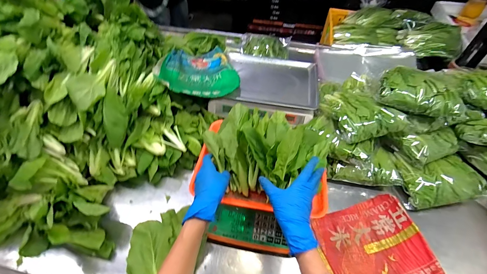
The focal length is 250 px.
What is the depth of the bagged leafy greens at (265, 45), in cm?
104.1
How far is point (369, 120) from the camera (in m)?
0.650
